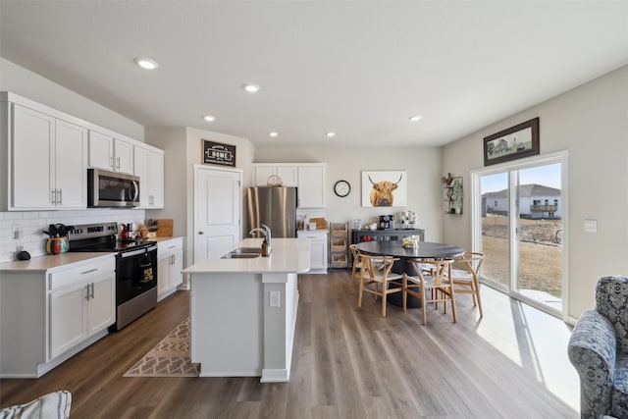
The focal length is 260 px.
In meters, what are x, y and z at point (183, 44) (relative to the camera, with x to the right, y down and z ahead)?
(-1.06, -1.33, 2.06)

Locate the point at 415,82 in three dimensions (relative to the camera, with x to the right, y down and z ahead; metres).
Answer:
(1.07, -1.34, 2.70)

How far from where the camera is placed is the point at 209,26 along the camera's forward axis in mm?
1857

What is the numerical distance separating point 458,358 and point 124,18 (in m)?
3.77

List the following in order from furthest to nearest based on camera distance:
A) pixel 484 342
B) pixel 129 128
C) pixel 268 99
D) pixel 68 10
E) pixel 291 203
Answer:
pixel 291 203 → pixel 129 128 → pixel 268 99 → pixel 484 342 → pixel 68 10

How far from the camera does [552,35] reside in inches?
76.9

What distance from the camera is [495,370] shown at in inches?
83.7

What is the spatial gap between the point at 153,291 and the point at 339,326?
246 centimetres

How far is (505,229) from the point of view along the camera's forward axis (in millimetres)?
3984

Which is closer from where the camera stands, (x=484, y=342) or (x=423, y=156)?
(x=484, y=342)

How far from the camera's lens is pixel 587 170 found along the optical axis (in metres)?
2.72

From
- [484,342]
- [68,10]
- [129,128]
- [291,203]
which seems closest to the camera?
[68,10]

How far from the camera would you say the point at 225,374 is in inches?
82.2

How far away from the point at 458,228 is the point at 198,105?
506 cm

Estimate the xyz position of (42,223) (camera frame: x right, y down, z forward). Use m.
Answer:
(-2.76, 0.14, 2.60)

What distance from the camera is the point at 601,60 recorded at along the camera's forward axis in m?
2.29

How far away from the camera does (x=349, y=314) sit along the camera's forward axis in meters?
3.23

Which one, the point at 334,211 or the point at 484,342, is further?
the point at 334,211

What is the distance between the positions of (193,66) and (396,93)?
2161mm

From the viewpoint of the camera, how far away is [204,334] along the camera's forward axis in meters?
2.08

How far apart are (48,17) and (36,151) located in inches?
45.8

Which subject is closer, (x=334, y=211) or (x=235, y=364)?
(x=235, y=364)

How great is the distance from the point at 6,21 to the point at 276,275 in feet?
8.71
